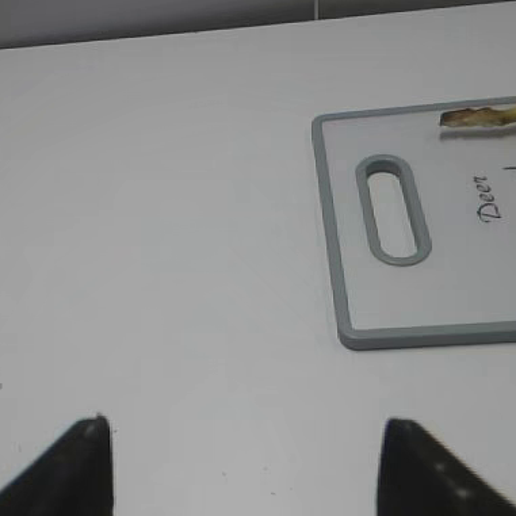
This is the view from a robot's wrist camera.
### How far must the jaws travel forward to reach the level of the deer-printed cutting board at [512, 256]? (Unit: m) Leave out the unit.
0.307

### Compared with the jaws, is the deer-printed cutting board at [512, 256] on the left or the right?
right

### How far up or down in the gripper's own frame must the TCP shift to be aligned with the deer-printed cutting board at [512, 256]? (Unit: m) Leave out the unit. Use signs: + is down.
0.056

